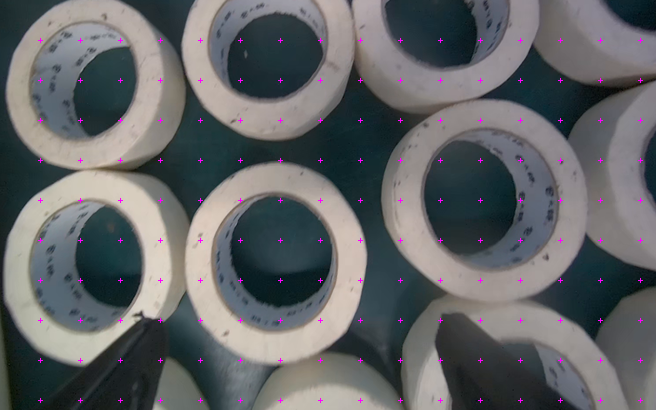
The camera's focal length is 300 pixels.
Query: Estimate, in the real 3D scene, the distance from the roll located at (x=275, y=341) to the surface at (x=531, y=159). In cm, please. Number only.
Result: 19.7
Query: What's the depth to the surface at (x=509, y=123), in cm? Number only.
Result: 19.5
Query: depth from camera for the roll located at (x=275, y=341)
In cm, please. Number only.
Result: 19.4
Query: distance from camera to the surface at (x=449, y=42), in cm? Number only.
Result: 23.2
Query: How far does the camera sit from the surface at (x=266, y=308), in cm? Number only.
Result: 22.1
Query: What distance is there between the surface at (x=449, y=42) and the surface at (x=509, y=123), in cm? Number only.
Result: 8.2
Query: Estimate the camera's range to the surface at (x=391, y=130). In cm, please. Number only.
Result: 23.1
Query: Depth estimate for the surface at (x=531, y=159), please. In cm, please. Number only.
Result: 20.6
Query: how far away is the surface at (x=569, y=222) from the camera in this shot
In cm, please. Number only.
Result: 19.7
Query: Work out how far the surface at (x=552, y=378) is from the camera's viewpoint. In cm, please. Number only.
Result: 22.5
